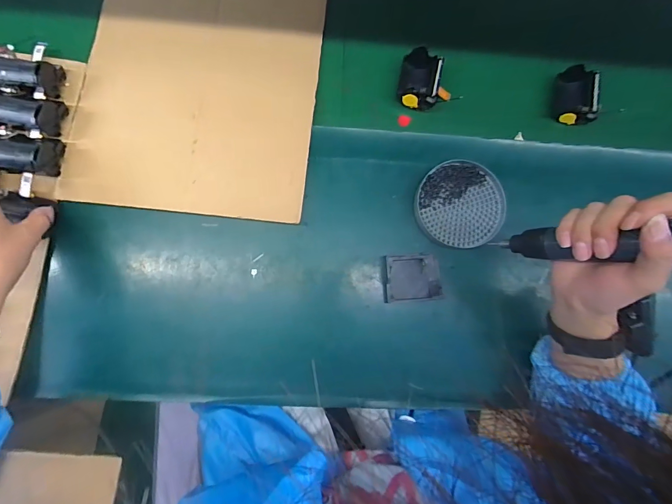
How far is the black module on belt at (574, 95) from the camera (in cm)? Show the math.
Edges: (575, 64), (575, 125)
Actual size: about 8.6 cm
Size in the image = 125 - 64 = 61 px
Focal length: about 350 px
Depth = focal length * actual size / size in the image = 350 * 8.6 / 61 = 49.3 cm
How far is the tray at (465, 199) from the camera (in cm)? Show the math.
Edges: (414, 204), (506, 204)
Actual size: about 12.0 cm
Size in the image = 506 - 414 = 92 px
Depth = focal length * actual size / size in the image = 350 * 12.0 / 92 = 45.7 cm
